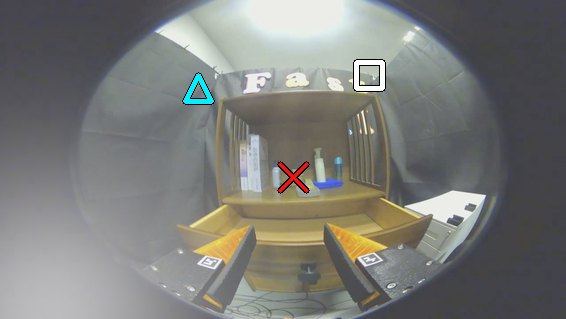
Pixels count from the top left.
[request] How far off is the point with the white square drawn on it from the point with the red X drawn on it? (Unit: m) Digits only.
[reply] 1.674
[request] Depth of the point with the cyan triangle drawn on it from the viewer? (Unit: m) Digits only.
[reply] 0.927
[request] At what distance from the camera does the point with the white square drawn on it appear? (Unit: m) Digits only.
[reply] 1.168
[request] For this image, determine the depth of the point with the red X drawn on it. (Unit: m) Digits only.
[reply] 0.623
